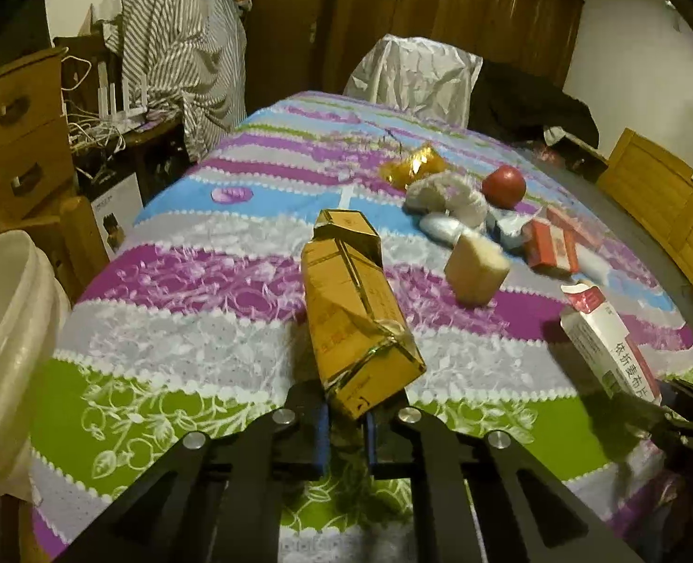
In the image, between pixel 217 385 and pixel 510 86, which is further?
pixel 510 86

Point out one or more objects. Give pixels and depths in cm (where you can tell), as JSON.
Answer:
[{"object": "gold carton", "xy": [355, 309], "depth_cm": 9.2}, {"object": "white bucket", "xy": [1, 333]}]

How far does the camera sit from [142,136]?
2.377 feet

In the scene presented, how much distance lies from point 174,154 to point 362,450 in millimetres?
1201

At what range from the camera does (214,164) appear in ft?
1.031

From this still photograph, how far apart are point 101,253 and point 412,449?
1003mm

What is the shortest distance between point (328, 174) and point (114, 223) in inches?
31.84

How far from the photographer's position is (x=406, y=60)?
1208 millimetres

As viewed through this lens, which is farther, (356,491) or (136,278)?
(136,278)

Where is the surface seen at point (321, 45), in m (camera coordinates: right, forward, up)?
(-0.183, 1.594, 1.734)

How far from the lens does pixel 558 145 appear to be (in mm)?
1246

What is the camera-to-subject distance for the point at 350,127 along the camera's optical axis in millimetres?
588

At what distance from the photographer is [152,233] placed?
20.7 centimetres

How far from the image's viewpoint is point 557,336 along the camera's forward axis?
20.3 centimetres

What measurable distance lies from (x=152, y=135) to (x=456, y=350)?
1.109 meters

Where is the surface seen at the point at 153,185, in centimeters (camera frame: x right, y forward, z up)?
(-70.8, 85.5, 36.0)

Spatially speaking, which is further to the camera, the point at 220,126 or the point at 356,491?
the point at 220,126

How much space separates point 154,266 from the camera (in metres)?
0.177
